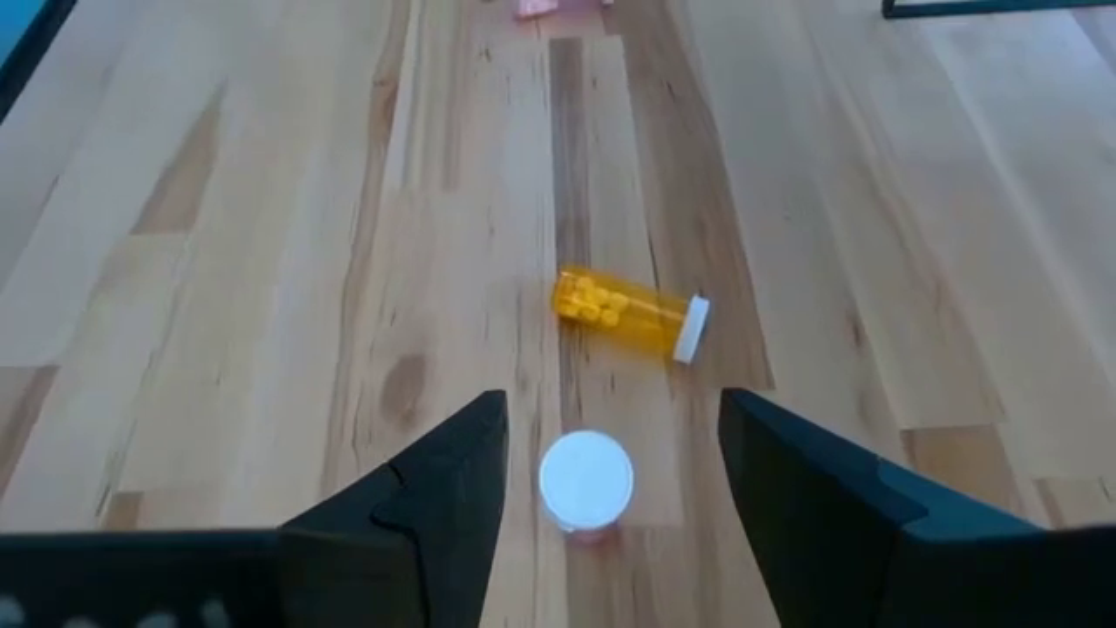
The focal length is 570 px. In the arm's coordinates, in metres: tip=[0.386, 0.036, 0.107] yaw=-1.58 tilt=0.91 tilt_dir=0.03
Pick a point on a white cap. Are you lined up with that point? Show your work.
White cap: pixel (586, 477)
Going straight down, the gripper lands at: (618, 484)
Gap right in the picture ≈ -0.009 m
Gap up in the picture ≈ 0.002 m
Picture right, in the arm's axes = (cos(yaw), sin(yaw)) = (cos(-1.58), sin(-1.58)) = (-0.009, -1.000)
Picture up, in the arm's axes = (-sin(yaw), cos(yaw)) = (1.000, -0.009)
Move = gap right · picture right + gap up · picture up = -0.009 · (-0.009, -1.000) + 0.002 · (1.000, -0.009) = (0.002, 0.009) m
New position = tip + move = (0.386, 0.036) + (0.002, 0.009) = (0.388, 0.045) m
Length of the move = √(0.002² + 0.009²) = 0.009 m
Lined up (within 0.02 m)? 0.009 < 0.02, so yes
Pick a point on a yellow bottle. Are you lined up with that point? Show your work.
Yellow bottle: pixel (656, 321)
Going straight down, the gripper lands at: (618, 484)
Gap right in the picture ≈ 0.019 m
Gap up in the picture ≈ 0.077 m
Picture right, in the arm's axes = (cos(yaw), sin(yaw)) = (cos(-1.58), sin(-1.58)) = (-0.009, -1.000)
Picture up, in the arm's axes = (-sin(yaw), cos(yaw)) = (1.000, -0.009)
Move = gap right · picture right + gap up · picture up = 0.019 · (-0.009, -1.000) + 0.077 · (1.000, -0.009) = (0.077, -0.020) m
New position = tip + move = (0.386, 0.036) + (0.077, -0.020) = (0.463, 0.016) m
Length of the move = √(0.077² + (-0.020)²) = 0.080 m
Lined up (within 0.02 m)? 0.080 ≥ 0.02, so no
